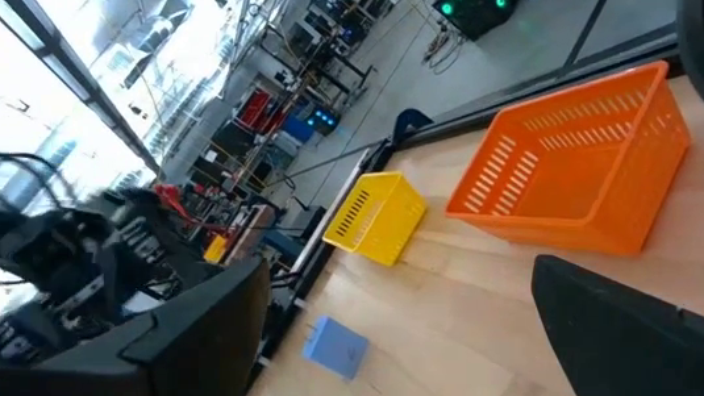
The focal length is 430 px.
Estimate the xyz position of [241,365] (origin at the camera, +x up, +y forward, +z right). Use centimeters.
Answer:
(-3.6, 9.1, -2.3)

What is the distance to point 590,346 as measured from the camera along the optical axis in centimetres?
8.2

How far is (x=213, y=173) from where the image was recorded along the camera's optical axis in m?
4.519

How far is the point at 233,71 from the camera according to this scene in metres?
4.468

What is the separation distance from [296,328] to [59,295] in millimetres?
332

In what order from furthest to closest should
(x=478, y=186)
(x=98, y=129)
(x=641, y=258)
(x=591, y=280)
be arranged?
(x=98, y=129) > (x=478, y=186) > (x=641, y=258) > (x=591, y=280)

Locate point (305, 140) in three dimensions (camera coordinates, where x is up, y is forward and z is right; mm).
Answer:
(654, 4858, -516)

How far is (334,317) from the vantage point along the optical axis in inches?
22.43

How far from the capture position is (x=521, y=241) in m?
0.327

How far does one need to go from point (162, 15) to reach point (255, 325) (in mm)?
4782

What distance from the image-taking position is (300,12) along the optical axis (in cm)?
449.1

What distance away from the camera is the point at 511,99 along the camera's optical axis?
1.526 feet

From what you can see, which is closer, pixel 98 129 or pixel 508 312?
pixel 508 312

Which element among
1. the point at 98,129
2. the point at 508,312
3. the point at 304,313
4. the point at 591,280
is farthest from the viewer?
the point at 98,129

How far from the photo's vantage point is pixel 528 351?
0.892 ft

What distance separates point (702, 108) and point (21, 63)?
3.912 m

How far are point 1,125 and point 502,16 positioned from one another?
3.831m

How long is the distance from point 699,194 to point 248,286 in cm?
26.3

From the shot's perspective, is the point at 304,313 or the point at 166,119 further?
the point at 166,119

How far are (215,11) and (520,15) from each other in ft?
9.519

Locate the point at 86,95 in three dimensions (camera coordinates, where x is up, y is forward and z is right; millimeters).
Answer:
(835, 3525, -2163)

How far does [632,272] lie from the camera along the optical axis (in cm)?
24.2

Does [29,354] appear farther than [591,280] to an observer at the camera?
Yes
